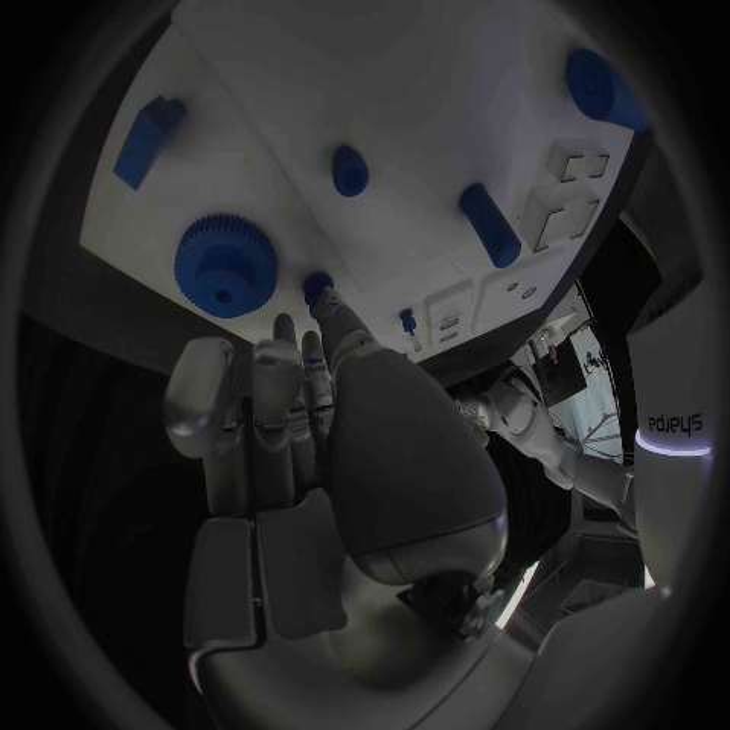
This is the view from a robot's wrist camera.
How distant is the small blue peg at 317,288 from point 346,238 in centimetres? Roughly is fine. 4 cm
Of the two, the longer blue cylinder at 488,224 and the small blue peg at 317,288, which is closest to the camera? the longer blue cylinder
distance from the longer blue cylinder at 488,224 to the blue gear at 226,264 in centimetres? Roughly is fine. 13 cm
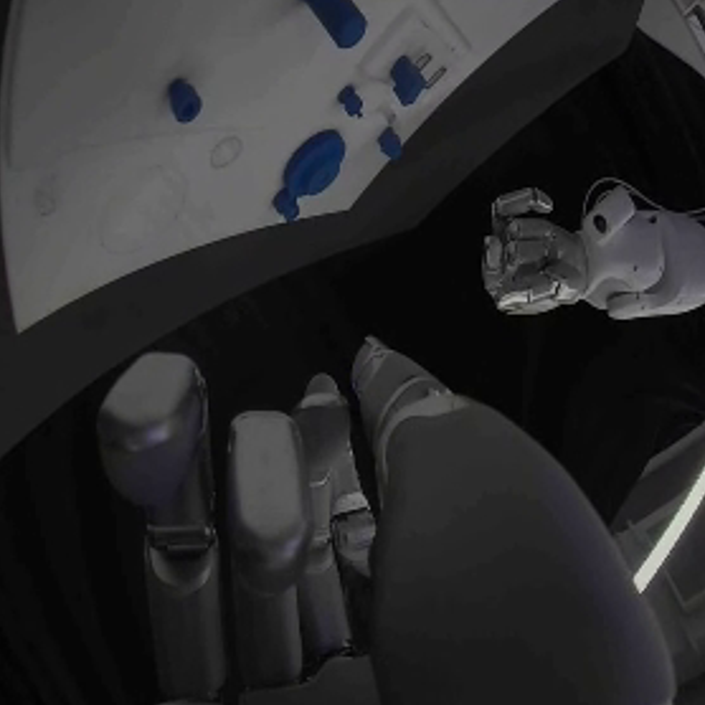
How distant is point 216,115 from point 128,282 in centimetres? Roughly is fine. 13 cm
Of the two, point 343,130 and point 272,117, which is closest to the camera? point 272,117
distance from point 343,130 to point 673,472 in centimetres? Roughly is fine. 310 cm
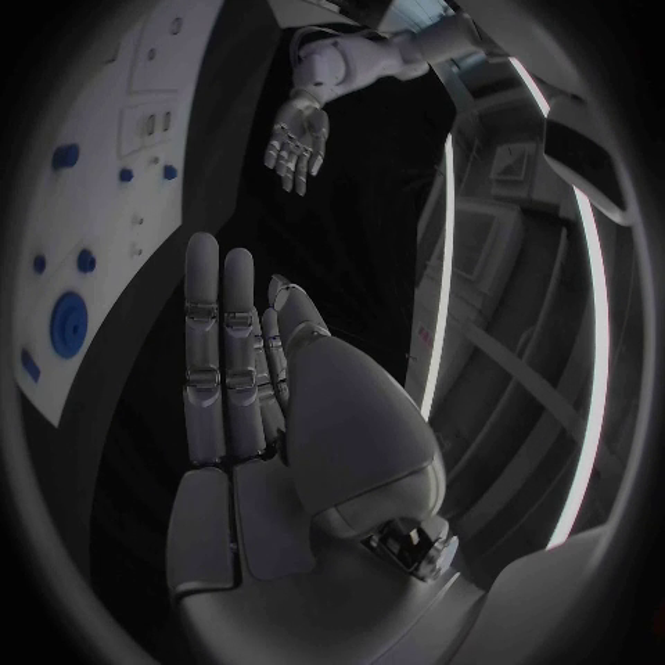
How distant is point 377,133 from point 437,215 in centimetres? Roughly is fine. 209 cm
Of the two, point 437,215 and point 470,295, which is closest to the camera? point 470,295
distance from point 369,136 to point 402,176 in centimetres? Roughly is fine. 29 cm
